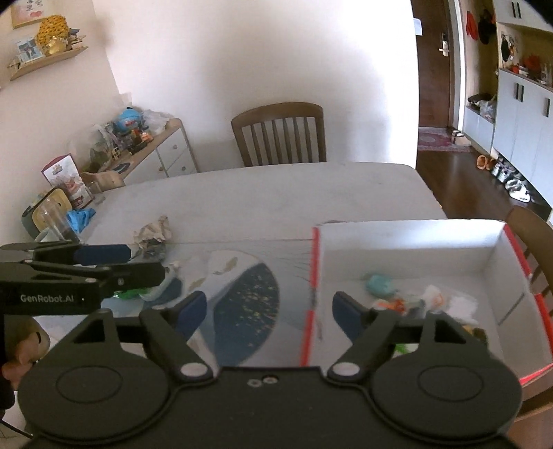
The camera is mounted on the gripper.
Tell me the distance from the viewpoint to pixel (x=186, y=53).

about 102.4 centimeters

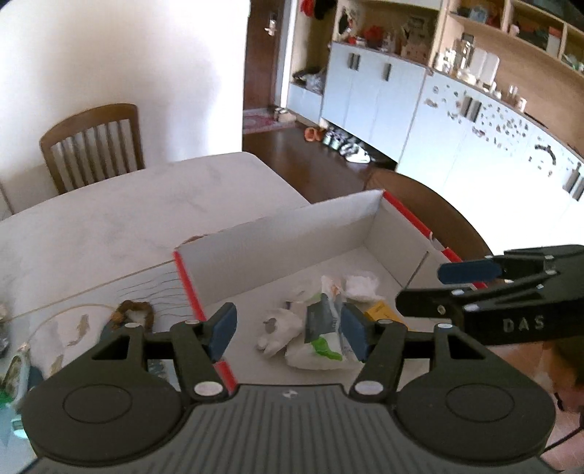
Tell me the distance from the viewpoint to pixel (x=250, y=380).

about 26.4 centimeters

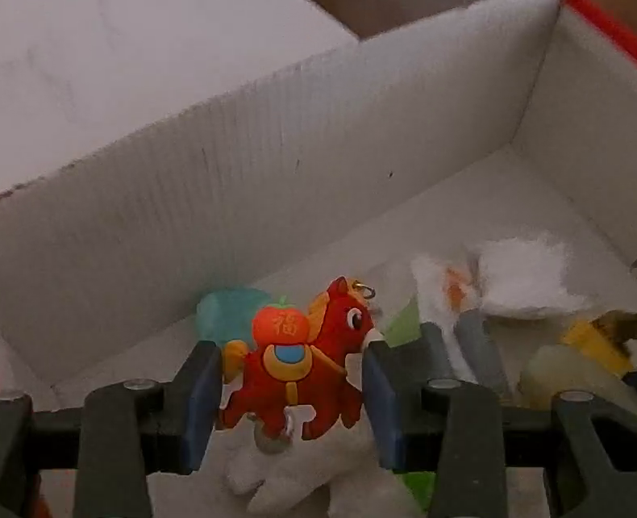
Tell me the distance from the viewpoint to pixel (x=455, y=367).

about 20.3 centimeters

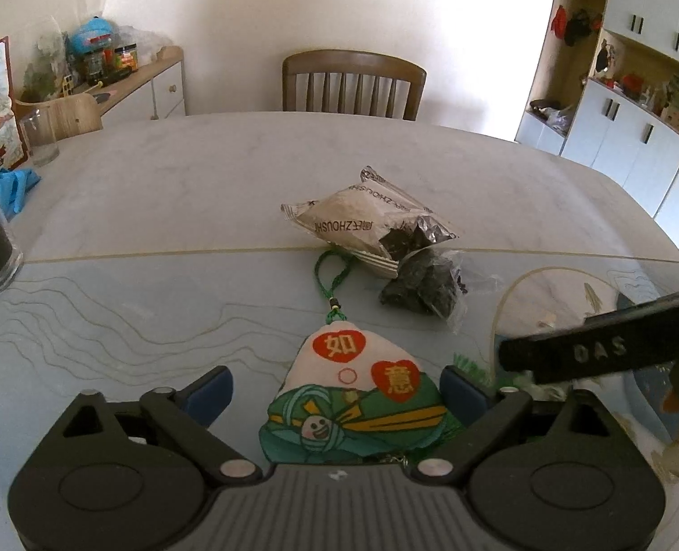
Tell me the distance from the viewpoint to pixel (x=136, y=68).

about 65.0 centimeters

